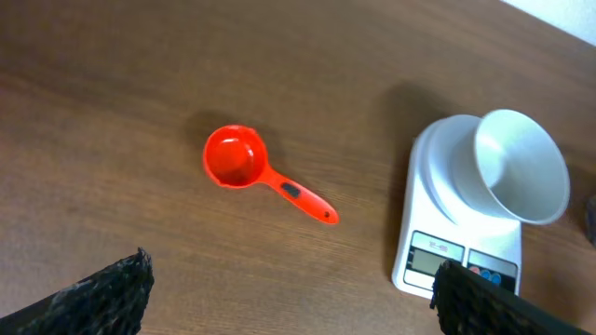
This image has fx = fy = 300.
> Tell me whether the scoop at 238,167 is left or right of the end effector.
left
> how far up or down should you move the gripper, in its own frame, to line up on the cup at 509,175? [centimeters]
down 9 cm
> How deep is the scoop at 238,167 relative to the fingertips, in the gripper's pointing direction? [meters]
0.20 m
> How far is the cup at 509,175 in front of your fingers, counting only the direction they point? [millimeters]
239 mm
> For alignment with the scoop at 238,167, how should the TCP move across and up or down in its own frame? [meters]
left 0.06 m, down 0.06 m
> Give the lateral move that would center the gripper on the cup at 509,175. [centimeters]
right 25 cm
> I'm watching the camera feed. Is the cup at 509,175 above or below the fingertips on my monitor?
above
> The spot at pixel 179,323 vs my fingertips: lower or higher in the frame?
lower
